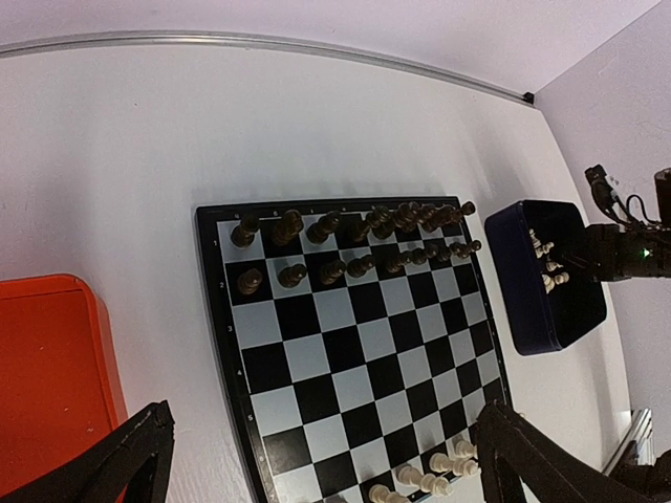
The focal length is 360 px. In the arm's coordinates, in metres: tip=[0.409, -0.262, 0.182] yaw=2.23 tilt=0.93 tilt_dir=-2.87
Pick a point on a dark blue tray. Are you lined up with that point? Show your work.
Dark blue tray: pixel (546, 322)
Where the gripper would land if it went straight down: (219, 397)
Error right in the picture ≈ 0.324 m
Error up in the picture ≈ 0.063 m
Picture right, in the arm's axes = (cos(yaw), sin(yaw)) = (cos(2.23), sin(2.23)) = (-0.612, 0.790)
Picture up, in the arm's axes = (-sin(yaw), cos(yaw)) = (-0.790, -0.612)
Move = error right × picture right + error up × picture up = 0.324 × (-0.612, 0.790) + 0.063 × (-0.790, -0.612) = (-0.248, 0.217) m
Goal = tip + move = (0.409, -0.262) + (-0.248, 0.217) = (0.161, -0.045) m
Distance to move = √((-0.248)² + 0.217²) = 0.330 m
Lined up (within 0.02 m)? 0.330 ≥ 0.02, so no
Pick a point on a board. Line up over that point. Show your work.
Board: pixel (358, 377)
Where the gripper would land if it went straight down: (219, 397)
Error right in the picture ≈ 0.104 m
Error up in the picture ≈ 0.018 m
Picture right, in the arm's axes = (cos(yaw), sin(yaw)) = (cos(2.23), sin(2.23)) = (-0.612, 0.790)
Picture up, in the arm's axes = (-sin(yaw), cos(yaw)) = (-0.790, -0.612)
Move = error right × picture right + error up × picture up = 0.104 × (-0.612, 0.790) + 0.018 × (-0.790, -0.612) = (-0.078, 0.071) m
Goal = tip + move = (0.409, -0.262) + (-0.078, 0.071) = (0.331, -0.191) m
Distance to move = √((-0.078)² + 0.071²) = 0.105 m
Lined up already (within 0.02 m)? 0.105 ≥ 0.02, so no
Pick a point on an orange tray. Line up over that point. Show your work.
Orange tray: pixel (61, 398)
Where the gripper would land if it went straight down: (219, 397)
Error right in the picture ≈ -0.116 m
Error up in the picture ≈ -0.015 m
Picture right, in the arm's axes = (cos(yaw), sin(yaw)) = (cos(2.23), sin(2.23)) = (-0.612, 0.790)
Picture up, in the arm's axes = (-sin(yaw), cos(yaw)) = (-0.790, -0.612)
Move = error right × picture right + error up × picture up = -0.116 × (-0.612, 0.790) + (-0.015) × (-0.790, -0.612) = (0.083, -0.082) m
Goal = tip + move = (0.409, -0.262) + (0.083, -0.082) = (0.492, -0.344) m
Distance to move = √(0.083² + (-0.082)²) = 0.117 m
Lined up already (within 0.02 m)? 0.117 ≥ 0.02, so no
